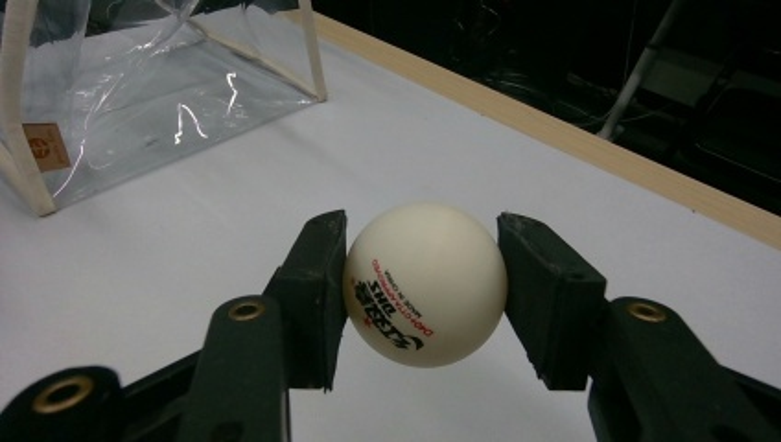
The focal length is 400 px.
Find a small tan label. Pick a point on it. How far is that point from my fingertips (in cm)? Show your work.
Where the fingertips would meet: pixel (421, 243), depth ≈ 11.2 cm
Small tan label: pixel (43, 144), depth ≈ 26.0 cm
Ahead = object depth - fingertip depth = 26.0 - 11.2 = 14.8 cm
Right of the fingertips ≈ -23.6 cm
Down from the fingertips ≈ -5.6 cm
Total distance = √(ahead² + right² + down²) = √(14.8² + (-23.6)² + (-5.6)²) = 28.4 cm
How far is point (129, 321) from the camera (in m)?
0.218
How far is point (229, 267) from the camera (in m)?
0.248
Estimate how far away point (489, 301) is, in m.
0.084
